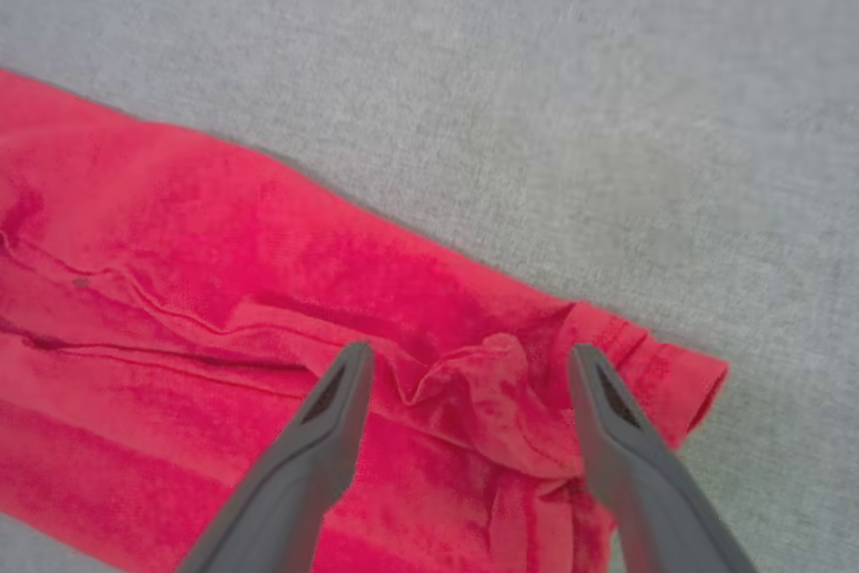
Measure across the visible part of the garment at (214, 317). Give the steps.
Actual span ≈ 15.7 cm
Opposite edges: (104, 560), (283, 166)
Apparent span = √((283 - 104)² + (560 - 166)²) = 433 px
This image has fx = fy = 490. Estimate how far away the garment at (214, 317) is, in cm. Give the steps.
Distance = focal length · actual span / apparent span = 490 · 15.7 / 433 = 17.8 cm
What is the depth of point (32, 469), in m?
0.181
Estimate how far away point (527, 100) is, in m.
0.198
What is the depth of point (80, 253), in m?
0.188
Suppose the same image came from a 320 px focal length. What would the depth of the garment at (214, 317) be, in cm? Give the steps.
Distance = focal length · actual span / apparent span = 320 · 15.7 / 433 = 11.6 cm
